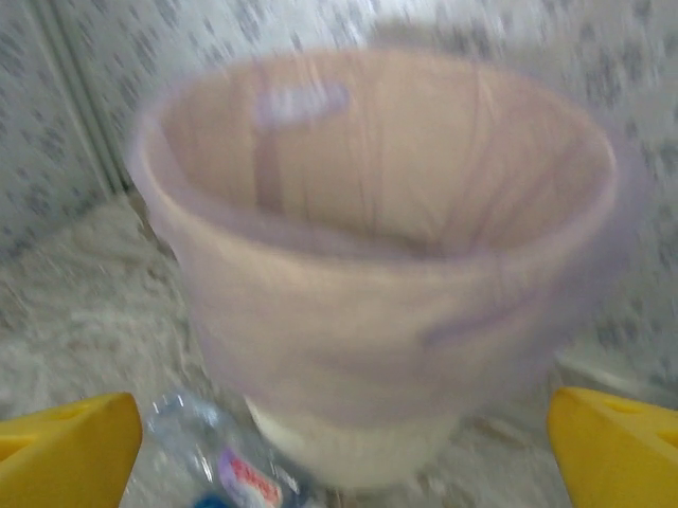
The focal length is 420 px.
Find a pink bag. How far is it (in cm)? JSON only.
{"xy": [424, 312], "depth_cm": 15.1}
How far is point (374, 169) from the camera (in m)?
0.40
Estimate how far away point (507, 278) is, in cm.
15.3
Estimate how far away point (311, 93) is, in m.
0.34
